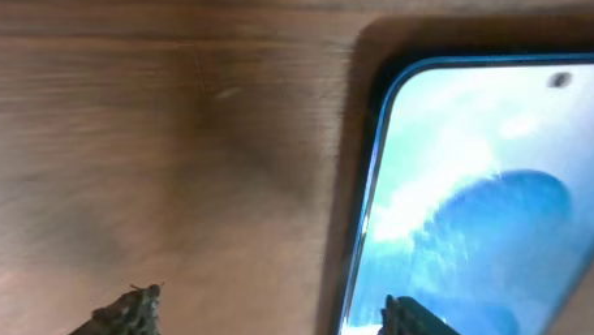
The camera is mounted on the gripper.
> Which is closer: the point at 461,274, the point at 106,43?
the point at 106,43
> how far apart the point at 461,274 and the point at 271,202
62 millimetres
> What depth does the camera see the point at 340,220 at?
102 millimetres
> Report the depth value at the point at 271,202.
94 millimetres
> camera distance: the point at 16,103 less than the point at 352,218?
yes
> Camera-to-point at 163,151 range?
81 millimetres
